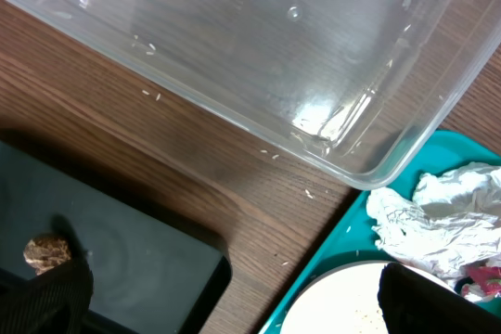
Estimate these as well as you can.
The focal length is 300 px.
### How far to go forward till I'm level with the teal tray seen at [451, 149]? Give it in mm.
175 mm.

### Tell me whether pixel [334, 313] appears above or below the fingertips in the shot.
Below.

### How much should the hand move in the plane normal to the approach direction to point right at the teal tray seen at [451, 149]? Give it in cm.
Right: 19.1 cm and down: 3.0 cm.

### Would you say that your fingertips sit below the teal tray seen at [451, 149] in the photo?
Yes.

